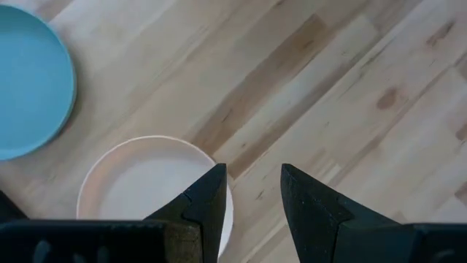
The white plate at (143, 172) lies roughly 23 cm from the fingertips.
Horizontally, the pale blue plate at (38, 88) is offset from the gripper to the left.
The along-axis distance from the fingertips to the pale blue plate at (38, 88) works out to 20 cm.
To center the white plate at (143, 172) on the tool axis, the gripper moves 13 cm to the left and 10 cm down.
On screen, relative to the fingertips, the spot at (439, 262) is lower.
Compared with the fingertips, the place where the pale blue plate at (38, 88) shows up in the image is higher.
